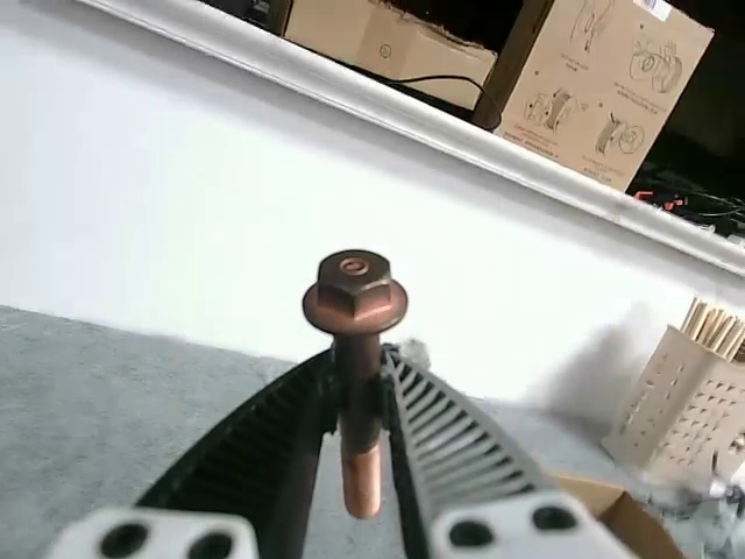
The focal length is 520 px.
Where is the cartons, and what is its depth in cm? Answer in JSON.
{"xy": [587, 82], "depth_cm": 45.9}
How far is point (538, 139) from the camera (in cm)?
46.7
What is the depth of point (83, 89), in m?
0.372
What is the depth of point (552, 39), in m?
0.434
